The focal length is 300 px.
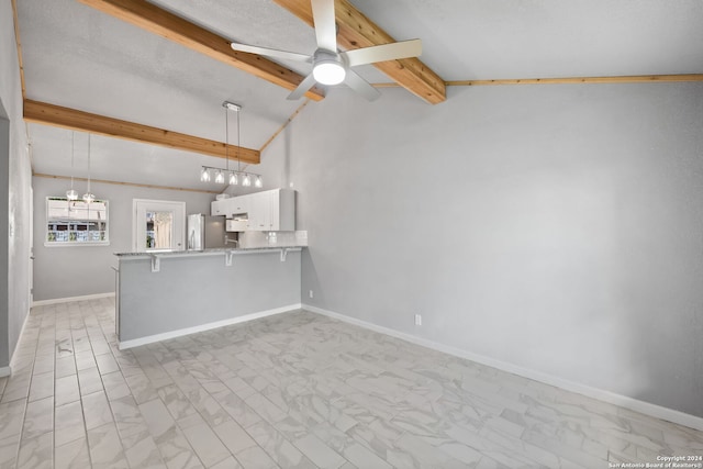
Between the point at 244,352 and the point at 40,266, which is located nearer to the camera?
the point at 244,352

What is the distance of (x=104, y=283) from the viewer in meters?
5.95

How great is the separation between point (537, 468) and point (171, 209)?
7555 mm

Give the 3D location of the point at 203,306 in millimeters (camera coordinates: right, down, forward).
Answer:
(-1978, 971, 3959)

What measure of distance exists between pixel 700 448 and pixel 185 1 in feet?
16.0

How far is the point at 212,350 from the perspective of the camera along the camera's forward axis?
128 inches

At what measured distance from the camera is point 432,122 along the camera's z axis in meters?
3.32

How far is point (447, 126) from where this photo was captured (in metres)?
3.20

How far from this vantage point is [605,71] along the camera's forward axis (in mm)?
2191

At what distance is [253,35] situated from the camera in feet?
9.73

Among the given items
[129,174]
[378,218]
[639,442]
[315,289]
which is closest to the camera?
[639,442]

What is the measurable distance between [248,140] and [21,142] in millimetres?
2984

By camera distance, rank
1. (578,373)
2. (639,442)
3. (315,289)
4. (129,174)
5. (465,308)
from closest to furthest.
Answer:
(639,442), (578,373), (465,308), (315,289), (129,174)

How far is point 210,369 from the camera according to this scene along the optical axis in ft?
9.25

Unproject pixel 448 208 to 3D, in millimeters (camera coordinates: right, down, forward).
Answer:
(1054, -286, 3207)

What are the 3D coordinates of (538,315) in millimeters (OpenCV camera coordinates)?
(1679, 729, 2650)

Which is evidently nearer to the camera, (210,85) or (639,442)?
(639,442)

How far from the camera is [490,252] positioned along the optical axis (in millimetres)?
2920

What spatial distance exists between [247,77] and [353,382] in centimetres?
393

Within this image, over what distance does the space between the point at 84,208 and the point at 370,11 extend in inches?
258

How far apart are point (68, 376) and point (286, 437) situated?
2.29 meters

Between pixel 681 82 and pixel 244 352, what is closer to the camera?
pixel 681 82

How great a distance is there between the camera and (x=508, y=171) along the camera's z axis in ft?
9.17
